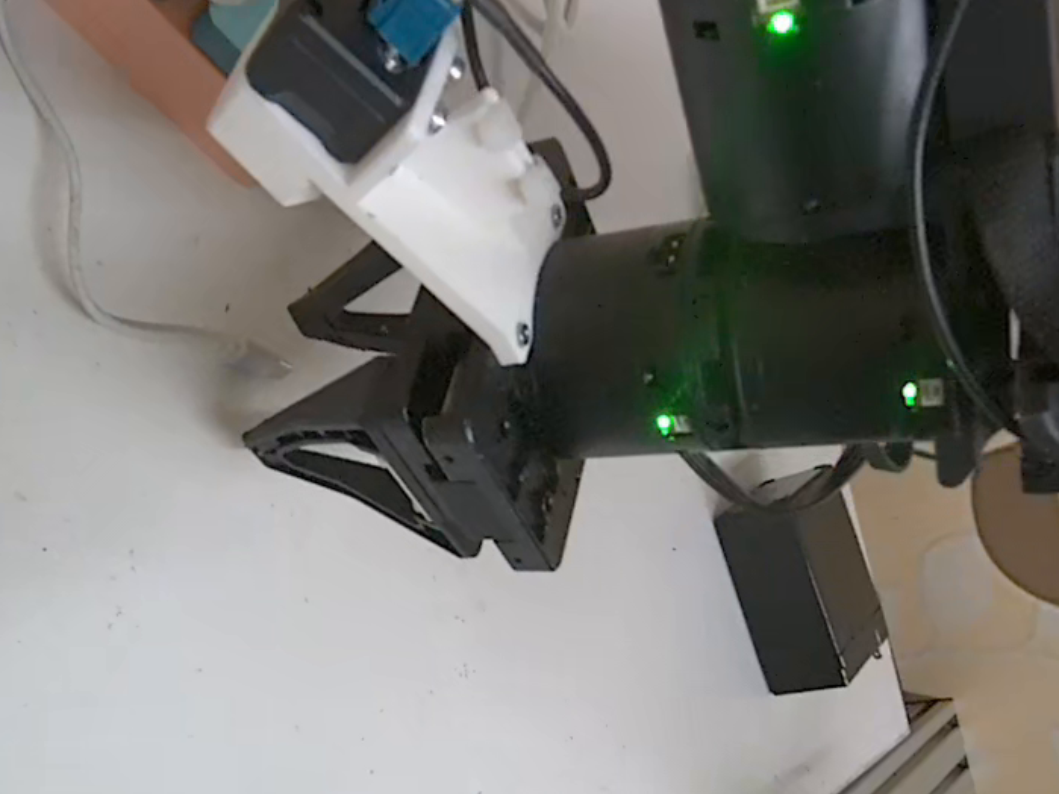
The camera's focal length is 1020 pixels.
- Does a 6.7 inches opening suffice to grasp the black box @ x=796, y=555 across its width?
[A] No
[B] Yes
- B
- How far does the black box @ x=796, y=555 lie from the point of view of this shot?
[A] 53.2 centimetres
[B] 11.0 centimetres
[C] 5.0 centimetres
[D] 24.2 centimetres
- A
